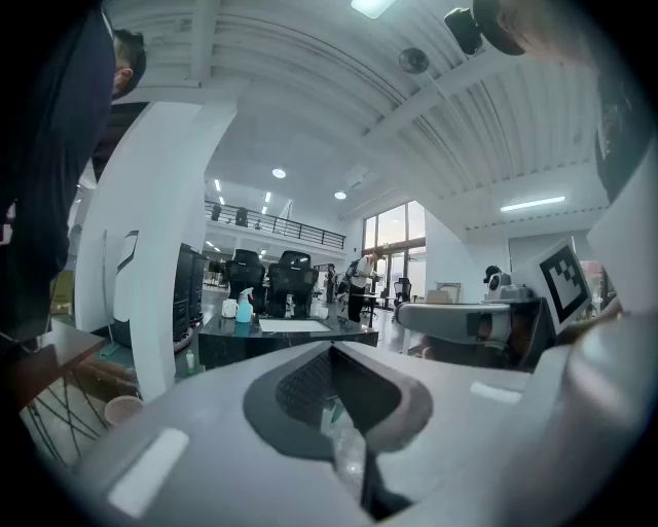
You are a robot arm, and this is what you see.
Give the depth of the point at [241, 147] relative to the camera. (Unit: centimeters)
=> 435.9cm
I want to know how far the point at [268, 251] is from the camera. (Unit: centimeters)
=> 655.2cm
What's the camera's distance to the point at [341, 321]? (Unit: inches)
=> 48.0in
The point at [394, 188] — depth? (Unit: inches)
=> 204.3in
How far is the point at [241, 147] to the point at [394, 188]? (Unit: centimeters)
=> 580.9cm
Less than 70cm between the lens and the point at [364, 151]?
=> no
